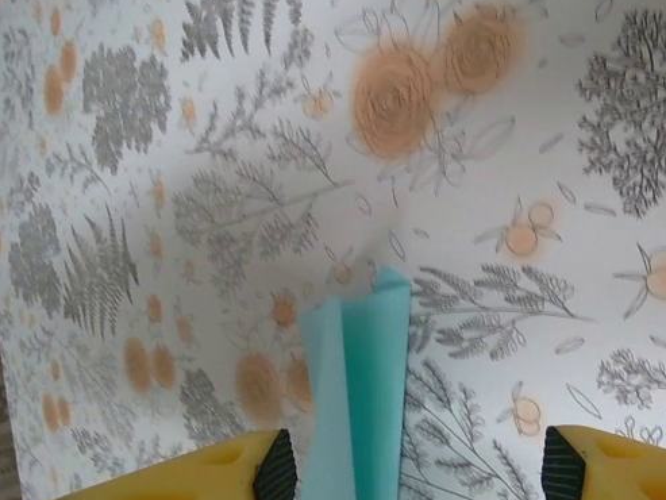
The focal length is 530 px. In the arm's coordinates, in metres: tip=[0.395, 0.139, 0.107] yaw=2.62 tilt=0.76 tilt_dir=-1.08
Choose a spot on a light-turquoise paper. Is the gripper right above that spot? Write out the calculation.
Light-turquoise paper: at (374, 319)
Where the gripper would land: (605, 345)
Gap right in the image ≈ -0.096 m
Gap up in the image ≈ -0.002 m
Image right, in the arm's axes = (cos(yaw), sin(yaw)) = (cos(2.62), sin(2.62)) = (-0.867, 0.498)
Image up, in the arm's axes = (-sin(yaw), cos(yaw)) = (-0.498, -0.867)
Move = gap right · image right + gap up · image up = -0.096 · (-0.867, 0.498) + (-0.002) · (-0.498, -0.867) = (0.084, -0.046) m
Goal = tip + move = (0.395, 0.139) + (0.084, -0.046) = (0.479, 0.093) m
Length of the move = √(0.084² + (-0.046)²) = 0.096 m
Lined up (within 0.02 m)? 0.096 ≥ 0.02, so no
